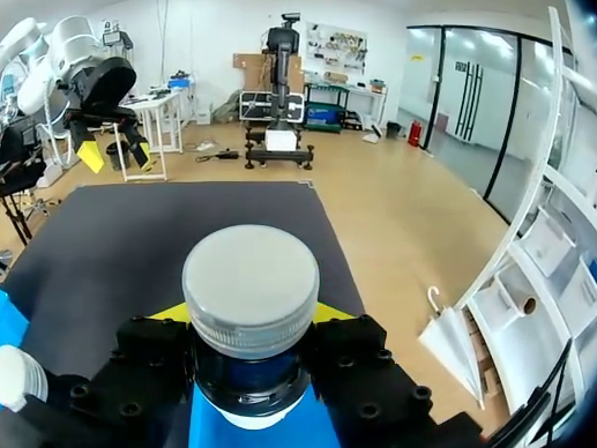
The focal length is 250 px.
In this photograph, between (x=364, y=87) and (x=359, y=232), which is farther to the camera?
(x=364, y=87)

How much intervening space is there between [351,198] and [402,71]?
349.9 centimetres

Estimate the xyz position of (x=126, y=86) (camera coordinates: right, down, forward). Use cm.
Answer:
(-24.4, -20.3, 24.8)

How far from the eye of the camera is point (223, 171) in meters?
2.263

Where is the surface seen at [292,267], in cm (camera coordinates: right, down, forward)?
(-0.1, 1.2, 6.7)

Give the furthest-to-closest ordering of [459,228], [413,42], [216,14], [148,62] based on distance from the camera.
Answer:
[413,42], [148,62], [216,14], [459,228]

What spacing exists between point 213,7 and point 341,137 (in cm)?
299.7

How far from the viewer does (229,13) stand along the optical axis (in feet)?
8.742

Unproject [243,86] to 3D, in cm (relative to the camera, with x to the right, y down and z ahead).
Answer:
(-84.8, -227.1, 348.3)

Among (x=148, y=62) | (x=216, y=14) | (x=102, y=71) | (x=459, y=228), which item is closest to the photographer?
(x=102, y=71)

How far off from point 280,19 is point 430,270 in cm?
400.9

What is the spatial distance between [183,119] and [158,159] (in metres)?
1.302

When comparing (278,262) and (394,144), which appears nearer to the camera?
(278,262)

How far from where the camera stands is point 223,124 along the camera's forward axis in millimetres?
3487

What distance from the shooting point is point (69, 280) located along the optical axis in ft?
0.897

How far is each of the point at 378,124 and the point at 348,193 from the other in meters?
2.680

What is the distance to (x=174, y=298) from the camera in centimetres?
31.3

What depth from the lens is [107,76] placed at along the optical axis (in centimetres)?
20.5

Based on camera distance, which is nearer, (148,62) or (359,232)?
(359,232)

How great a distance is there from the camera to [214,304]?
0.057 m

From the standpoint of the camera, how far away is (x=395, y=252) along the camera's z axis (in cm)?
164.5

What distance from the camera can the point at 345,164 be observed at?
2694 millimetres

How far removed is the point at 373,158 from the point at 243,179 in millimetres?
1720
